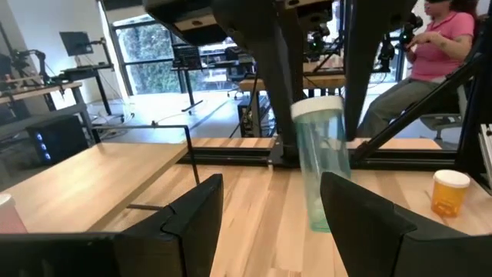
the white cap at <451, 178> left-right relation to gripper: Right.
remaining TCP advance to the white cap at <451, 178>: 10.2 inches.
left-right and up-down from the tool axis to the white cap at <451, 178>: Right: 12.5 inches, down: 5.4 inches.
